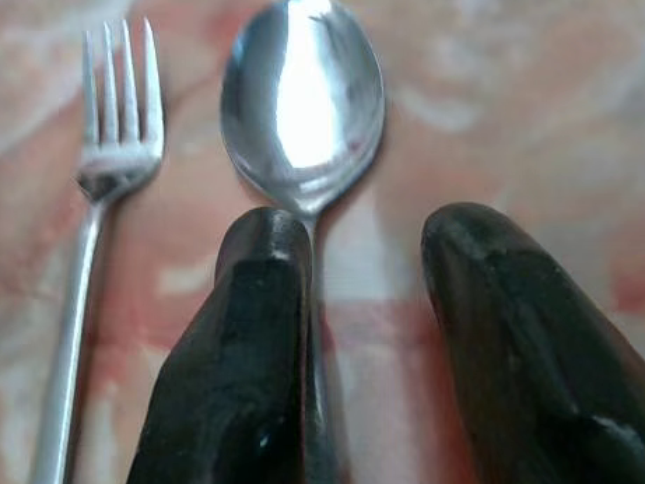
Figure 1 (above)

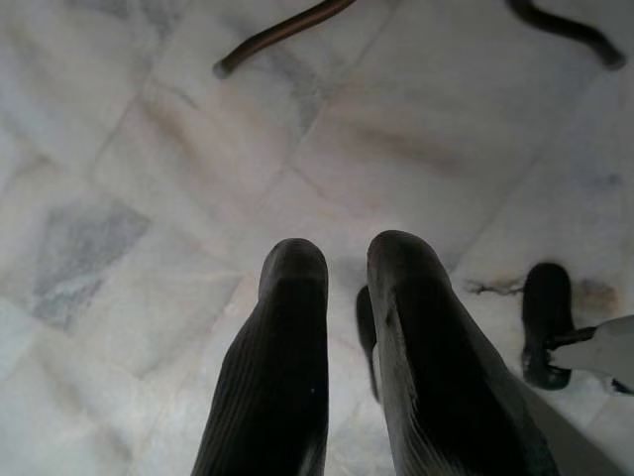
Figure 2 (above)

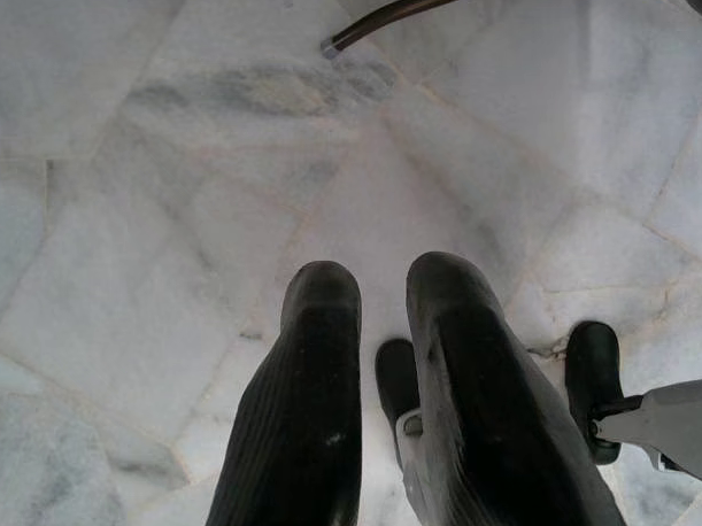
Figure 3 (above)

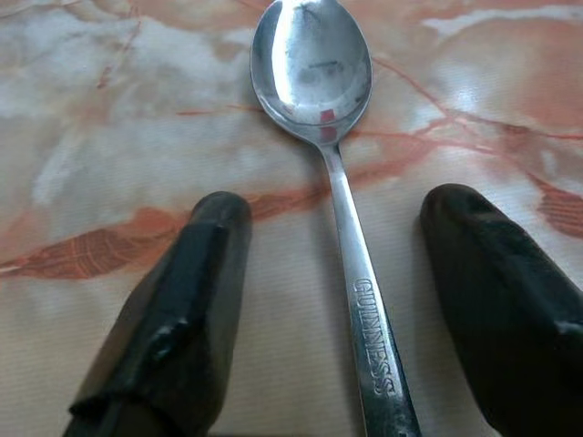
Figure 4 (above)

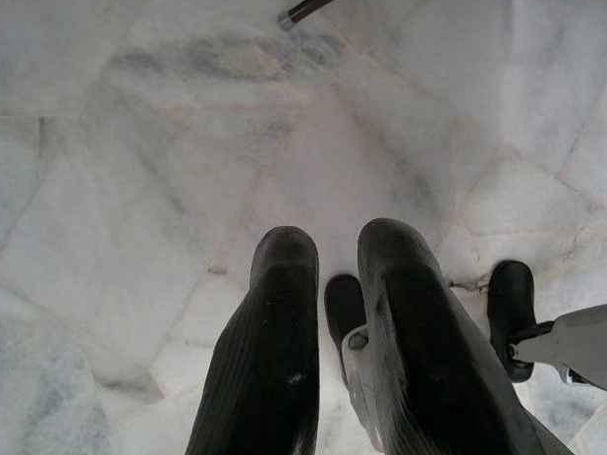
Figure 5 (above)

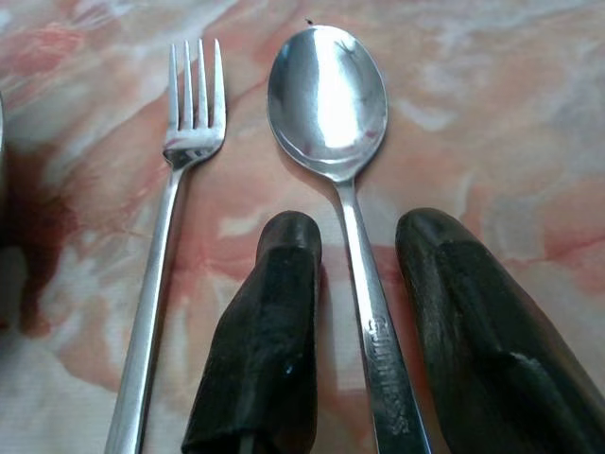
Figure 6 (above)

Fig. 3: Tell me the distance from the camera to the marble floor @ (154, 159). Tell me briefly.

68.6 centimetres or so.

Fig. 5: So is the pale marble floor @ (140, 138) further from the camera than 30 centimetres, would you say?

Yes.

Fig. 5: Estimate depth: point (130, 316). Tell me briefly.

It's about 67.1 centimetres away.

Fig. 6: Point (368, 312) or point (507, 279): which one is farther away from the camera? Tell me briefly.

point (368, 312)

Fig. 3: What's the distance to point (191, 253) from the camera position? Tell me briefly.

The depth is 68.0 centimetres.

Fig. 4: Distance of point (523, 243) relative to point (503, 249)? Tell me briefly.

About 0.4 centimetres apart.

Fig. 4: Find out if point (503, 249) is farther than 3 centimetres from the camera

Yes.

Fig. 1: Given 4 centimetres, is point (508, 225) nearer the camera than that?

No.

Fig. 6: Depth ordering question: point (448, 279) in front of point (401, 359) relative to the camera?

Yes.

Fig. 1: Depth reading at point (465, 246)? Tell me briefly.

Depth: 8.3 centimetres.

